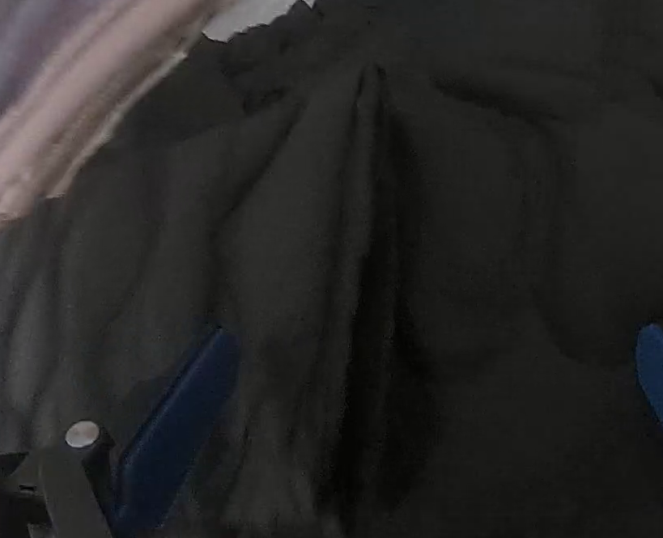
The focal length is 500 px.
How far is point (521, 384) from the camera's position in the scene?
0.450 ft

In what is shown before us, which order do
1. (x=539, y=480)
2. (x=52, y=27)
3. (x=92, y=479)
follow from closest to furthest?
(x=92, y=479) < (x=539, y=480) < (x=52, y=27)

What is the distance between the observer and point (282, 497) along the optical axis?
0.452ft

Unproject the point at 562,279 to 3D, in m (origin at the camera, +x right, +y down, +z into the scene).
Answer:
(0.068, 0.005, 0.137)

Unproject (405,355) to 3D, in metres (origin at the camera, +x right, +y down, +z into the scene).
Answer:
(0.023, 0.028, 0.157)

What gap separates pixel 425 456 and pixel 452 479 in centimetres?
1.1

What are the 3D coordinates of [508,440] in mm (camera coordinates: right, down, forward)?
(48, 51, 132)

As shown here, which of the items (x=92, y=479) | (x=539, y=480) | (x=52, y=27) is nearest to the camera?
(x=92, y=479)

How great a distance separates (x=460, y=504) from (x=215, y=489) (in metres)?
0.07

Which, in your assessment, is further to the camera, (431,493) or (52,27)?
(52,27)

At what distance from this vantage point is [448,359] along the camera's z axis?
15.1 cm

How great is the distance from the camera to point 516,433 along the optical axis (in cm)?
13.2

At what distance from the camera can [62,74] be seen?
1.361 feet

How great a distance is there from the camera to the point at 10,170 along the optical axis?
433 mm

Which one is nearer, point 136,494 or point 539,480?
point 136,494

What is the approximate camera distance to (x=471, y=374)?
146 mm

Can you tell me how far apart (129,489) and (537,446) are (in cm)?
10.6

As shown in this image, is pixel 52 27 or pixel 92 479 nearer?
pixel 92 479

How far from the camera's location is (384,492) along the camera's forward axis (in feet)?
0.46

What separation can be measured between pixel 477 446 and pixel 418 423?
1.9 centimetres

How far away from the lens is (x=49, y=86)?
42.0 centimetres
